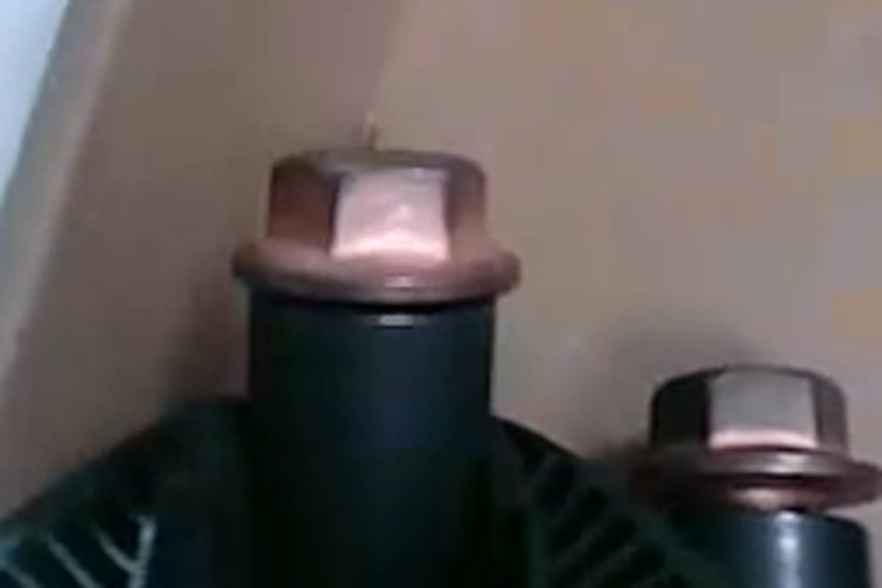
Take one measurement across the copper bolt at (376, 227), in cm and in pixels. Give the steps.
Real size: about 1.3 cm
Edge pixels: (376, 152), (376, 302)
Size in pixels = 302 - 152 = 150 px
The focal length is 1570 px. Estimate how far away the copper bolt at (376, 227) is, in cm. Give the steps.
Depth = focal length * real size / size in pixels = 1570 * 1.3 / 150 = 13.6 cm
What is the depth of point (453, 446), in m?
0.129
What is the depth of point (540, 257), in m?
0.182
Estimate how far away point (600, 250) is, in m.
0.181
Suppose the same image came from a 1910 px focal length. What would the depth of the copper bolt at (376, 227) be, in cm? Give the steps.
Depth = focal length * real size / size in pixels = 1910 * 1.3 / 150 = 16.6 cm
